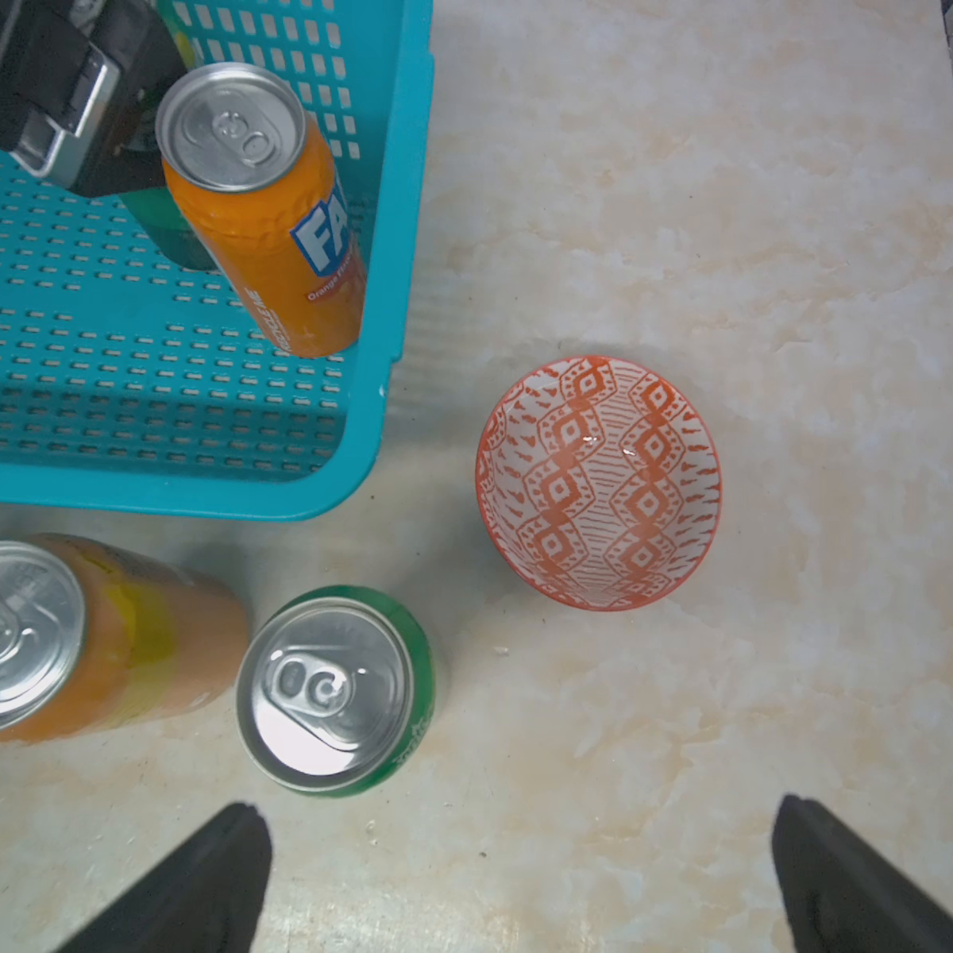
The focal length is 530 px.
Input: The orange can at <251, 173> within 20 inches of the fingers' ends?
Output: yep
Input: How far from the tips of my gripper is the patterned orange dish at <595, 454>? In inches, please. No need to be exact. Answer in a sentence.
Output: The fingertips are 8 inches from the patterned orange dish at <595, 454>.
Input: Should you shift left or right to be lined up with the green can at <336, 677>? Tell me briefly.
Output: Going by the photo, left.
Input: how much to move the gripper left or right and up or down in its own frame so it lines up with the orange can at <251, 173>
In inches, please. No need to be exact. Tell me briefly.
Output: Shift 4 inches left and 4 inches up.
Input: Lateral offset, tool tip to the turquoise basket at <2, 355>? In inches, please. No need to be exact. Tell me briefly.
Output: Around 11 inches left.
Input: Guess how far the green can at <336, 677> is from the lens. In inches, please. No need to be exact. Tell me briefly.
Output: It's roughly 7 inches from the lens.
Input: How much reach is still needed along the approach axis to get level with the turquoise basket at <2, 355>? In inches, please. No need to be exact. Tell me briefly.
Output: The turquoise basket at <2, 355> is 9 inches ahead.
